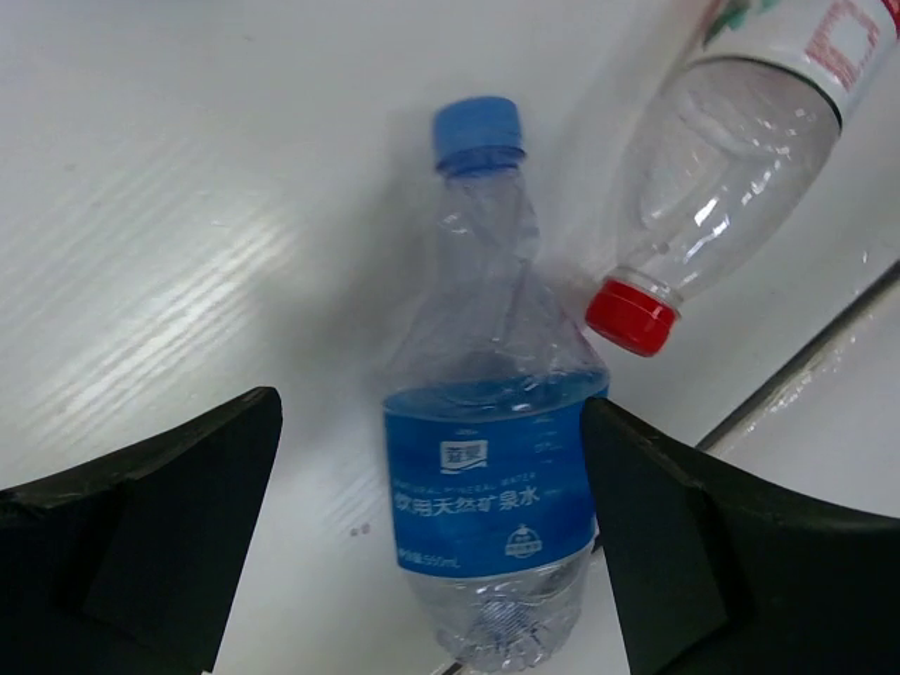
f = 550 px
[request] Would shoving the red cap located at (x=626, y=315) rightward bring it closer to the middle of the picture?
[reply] no
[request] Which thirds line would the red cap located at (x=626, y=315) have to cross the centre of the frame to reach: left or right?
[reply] left
